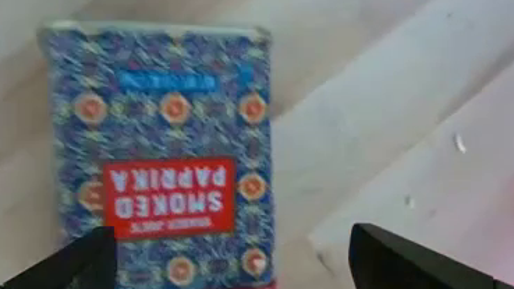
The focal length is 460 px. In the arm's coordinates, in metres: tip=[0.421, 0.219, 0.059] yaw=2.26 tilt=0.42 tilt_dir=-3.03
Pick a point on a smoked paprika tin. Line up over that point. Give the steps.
Smoked paprika tin: at (158, 87)
Going straight down, the gripper lands at: (221, 238)
Gap right in the image ≈ -0.019 m
Gap up in the image ≈ 0.043 m
Image right, in the arm's axes = (cos(yaw), sin(yaw)) = (cos(2.26), sin(2.26)) = (-0.636, 0.772)
Image up, in the arm's axes = (-sin(yaw), cos(yaw)) = (-0.772, -0.636)
Move = gap right × image right + gap up × image up = -0.019 × (-0.636, 0.772) + 0.043 × (-0.772, -0.636) = (-0.021, -0.042) m
Goal = tip + move = (0.421, 0.219) + (-0.021, -0.042) = (0.400, 0.177) m
Distance to move = √((-0.021)² + (-0.042)²) = 0.047 m
Lined up before moving (within 0.02 m)? 0.047 ≥ 0.02, so no
